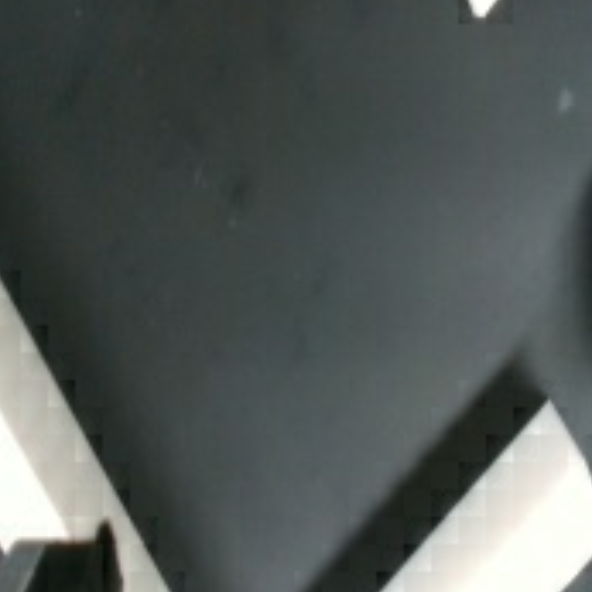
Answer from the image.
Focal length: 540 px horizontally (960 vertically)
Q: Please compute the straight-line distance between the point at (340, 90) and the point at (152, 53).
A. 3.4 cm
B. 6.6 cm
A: B
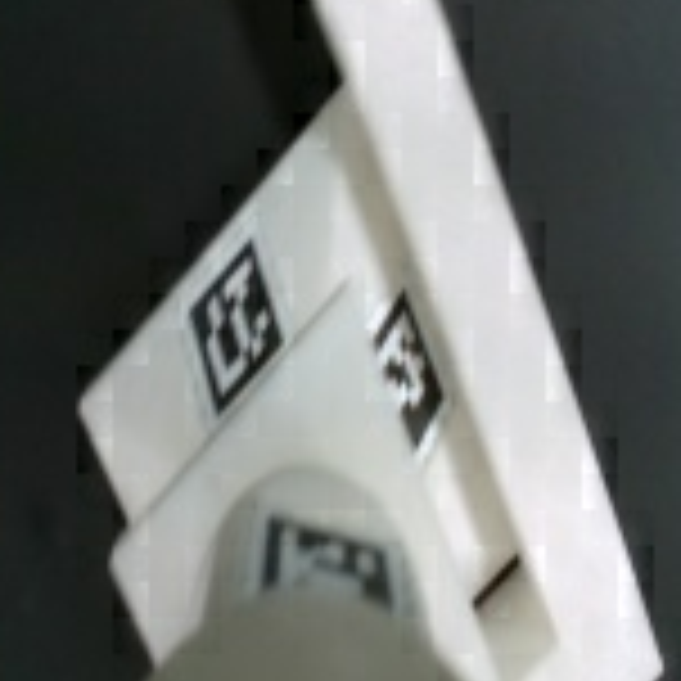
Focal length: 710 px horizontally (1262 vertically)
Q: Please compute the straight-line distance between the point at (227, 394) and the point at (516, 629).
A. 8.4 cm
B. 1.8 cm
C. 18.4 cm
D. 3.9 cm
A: A
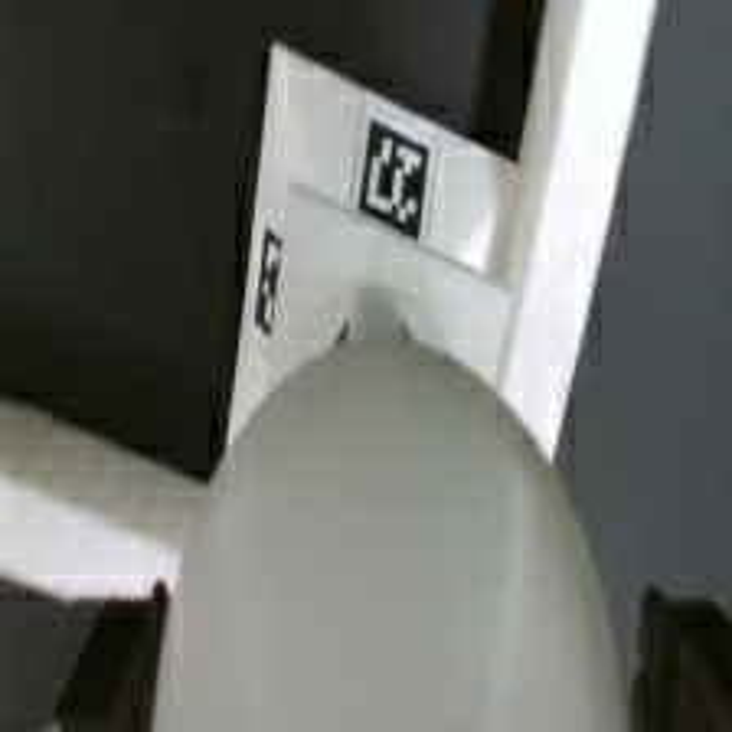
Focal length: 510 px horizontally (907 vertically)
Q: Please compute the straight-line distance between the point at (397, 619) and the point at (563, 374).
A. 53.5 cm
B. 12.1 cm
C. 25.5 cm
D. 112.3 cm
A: B
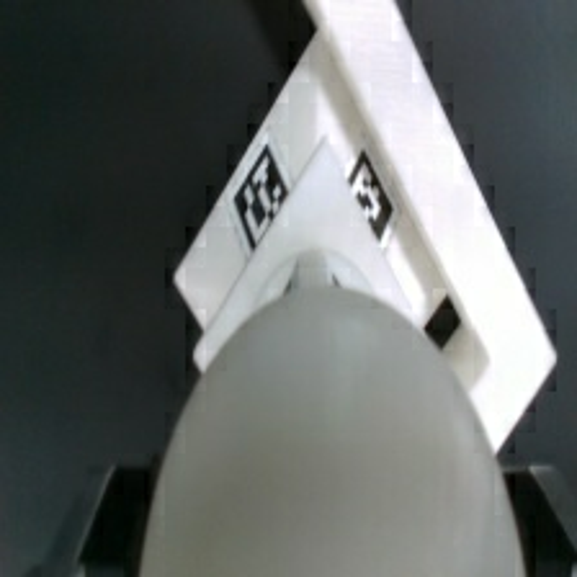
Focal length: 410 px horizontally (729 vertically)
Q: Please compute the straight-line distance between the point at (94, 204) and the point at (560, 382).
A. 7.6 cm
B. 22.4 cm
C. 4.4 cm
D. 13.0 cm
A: B
